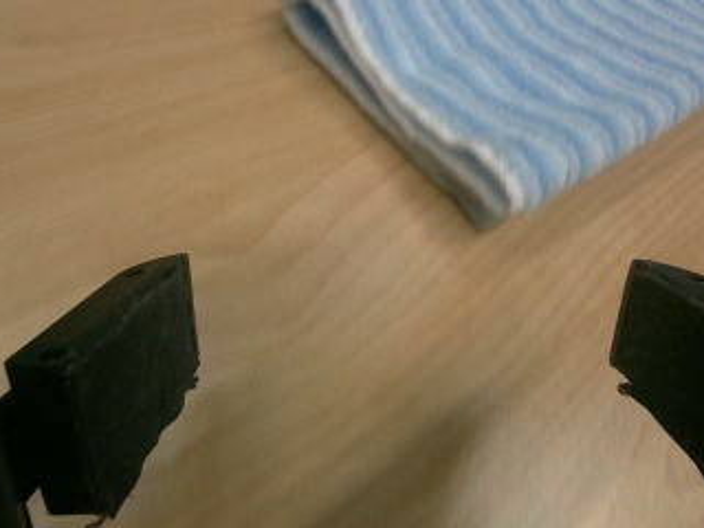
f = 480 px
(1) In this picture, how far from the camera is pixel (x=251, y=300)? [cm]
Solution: That's 13.1 centimeters.
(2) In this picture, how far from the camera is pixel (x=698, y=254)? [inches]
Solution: Estimated at 6.5 inches.
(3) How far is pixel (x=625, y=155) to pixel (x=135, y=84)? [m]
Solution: approx 0.184 meters
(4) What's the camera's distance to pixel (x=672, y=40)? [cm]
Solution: Looks like 23.3 centimeters.
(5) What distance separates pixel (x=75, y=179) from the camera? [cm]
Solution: I'd say 14.2 centimeters.
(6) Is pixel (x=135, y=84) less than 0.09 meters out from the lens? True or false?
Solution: False
